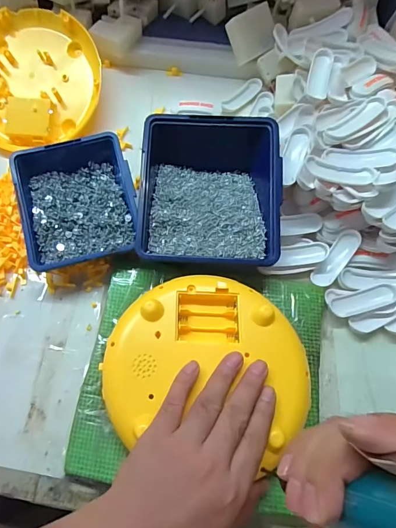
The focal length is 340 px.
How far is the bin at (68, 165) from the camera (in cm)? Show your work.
Endpoints: (60, 143), (87, 261)
Physical size: about 13.5 cm
Size in the image = sqrt((87 - 60)^2 + (261 - 143)^2) = 121 px
Distance = focal length * physical size / size in the image = 340 * 13.5 / 121 = 37.9 cm
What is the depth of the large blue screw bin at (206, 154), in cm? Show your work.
Endpoints: (212, 116), (212, 265)
Physical size: about 16.5 cm
Size in the image = 265 - 116 = 149 px
Distance = focal length * physical size / size in the image = 340 * 16.5 / 149 = 37.7 cm
